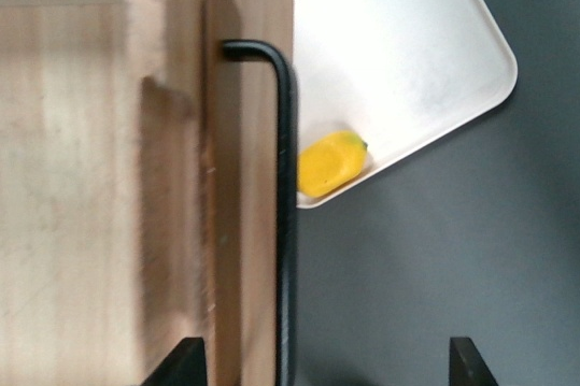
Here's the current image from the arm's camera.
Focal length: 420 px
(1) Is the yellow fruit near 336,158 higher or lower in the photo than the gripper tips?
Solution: higher
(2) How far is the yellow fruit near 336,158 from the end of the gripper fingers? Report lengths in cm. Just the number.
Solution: 25.6
